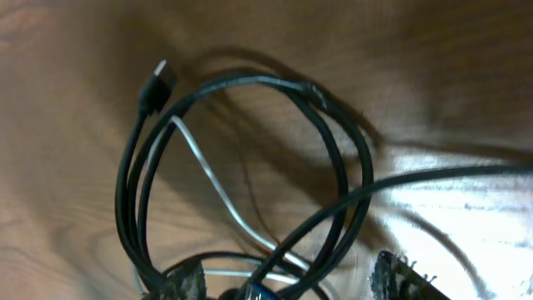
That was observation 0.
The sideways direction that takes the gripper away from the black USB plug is right.
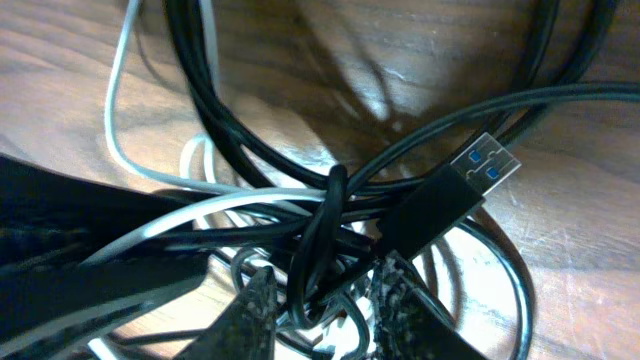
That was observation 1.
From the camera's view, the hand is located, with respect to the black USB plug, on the left.
